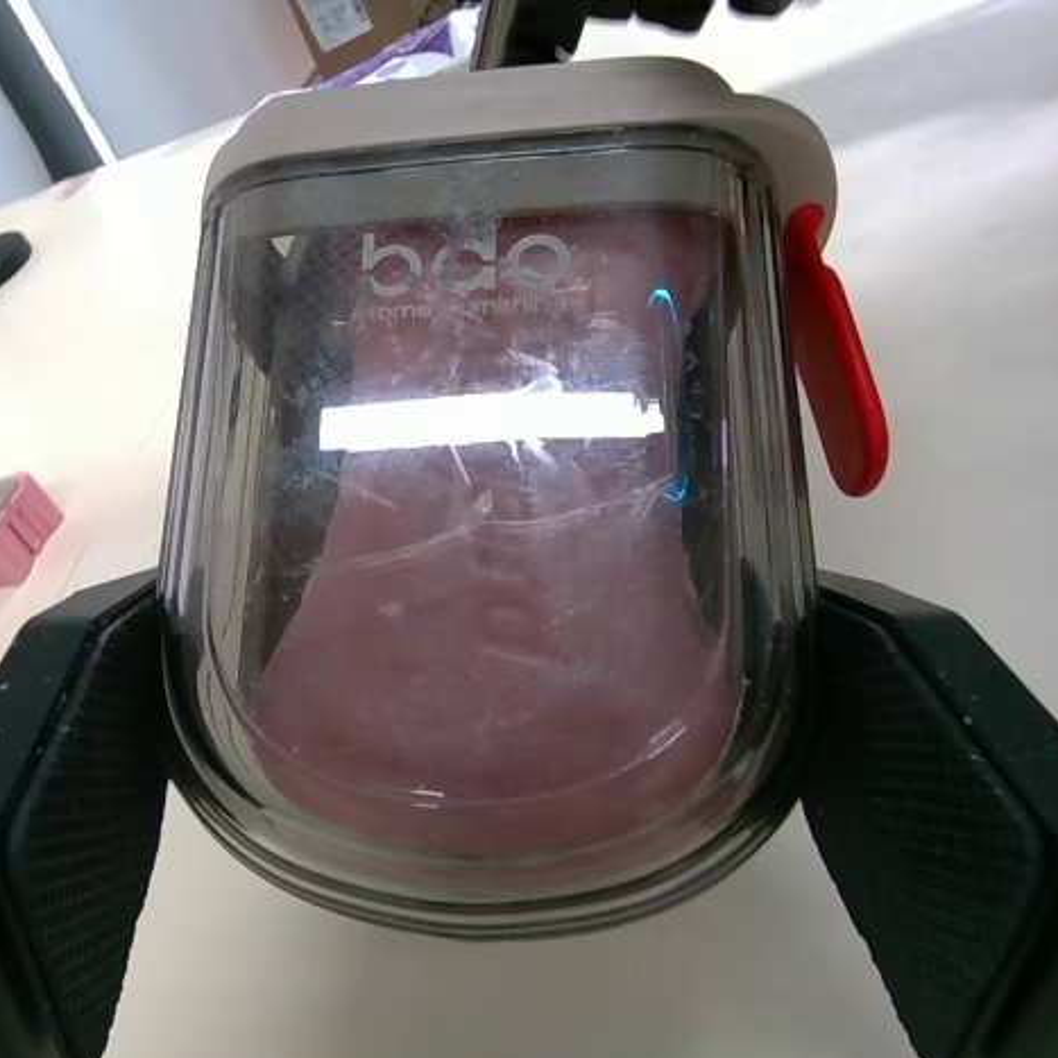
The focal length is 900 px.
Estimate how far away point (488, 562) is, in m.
0.09
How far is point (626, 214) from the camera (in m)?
0.09
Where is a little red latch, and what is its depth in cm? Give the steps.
Pixel: (832, 363)
Edge pixels: (788, 217), (870, 491)
Apparent span = √((870 - 788)² + (491 - 217)²) = 286 px
Physical span ≈ 3.2 cm
Distance = focal length × physical span / apparent span = 900 × 3.2 / 286 = 10.1 cm
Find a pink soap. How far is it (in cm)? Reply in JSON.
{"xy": [495, 680], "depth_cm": 8.1}
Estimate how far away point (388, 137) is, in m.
0.10
